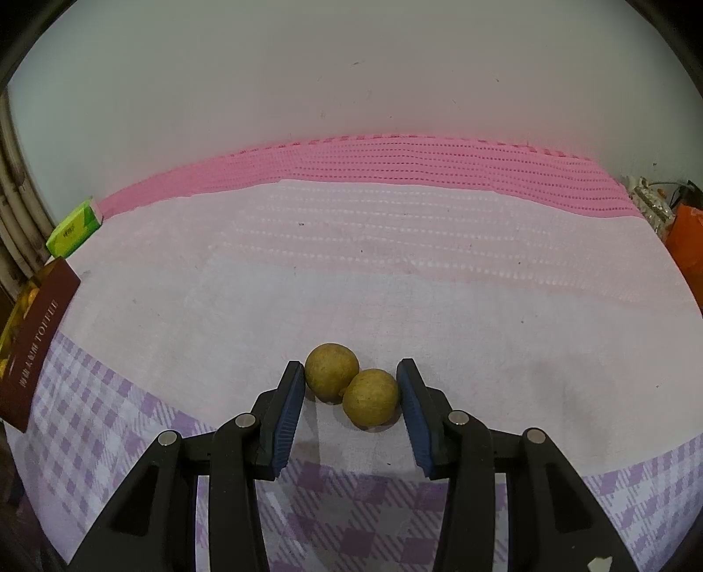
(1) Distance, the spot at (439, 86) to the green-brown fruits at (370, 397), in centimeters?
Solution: Close to 38.9 cm.
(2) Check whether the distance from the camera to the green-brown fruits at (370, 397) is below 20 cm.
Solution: Yes
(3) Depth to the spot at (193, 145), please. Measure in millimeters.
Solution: The depth is 397 mm.
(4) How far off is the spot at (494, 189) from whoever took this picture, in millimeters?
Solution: 233 mm from the camera.
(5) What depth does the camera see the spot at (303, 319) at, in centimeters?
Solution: Somewhere near 15.5 cm.
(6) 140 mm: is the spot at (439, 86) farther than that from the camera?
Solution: Yes
